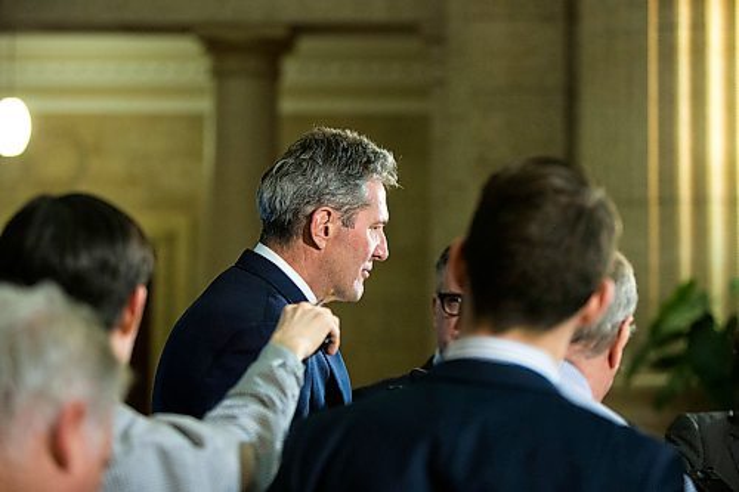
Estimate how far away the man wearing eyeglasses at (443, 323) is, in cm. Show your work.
Edges: (452, 246), (353, 401)
Physical span: about 45.9 cm
Apparent span = sqrt((452 - 353)^2 + (401 - 246)^2) = 184 px
Focal length: about 3210 px
Depth = focal length * physical span / apparent span = 3210 * 45.9 / 184 = 800.8 cm
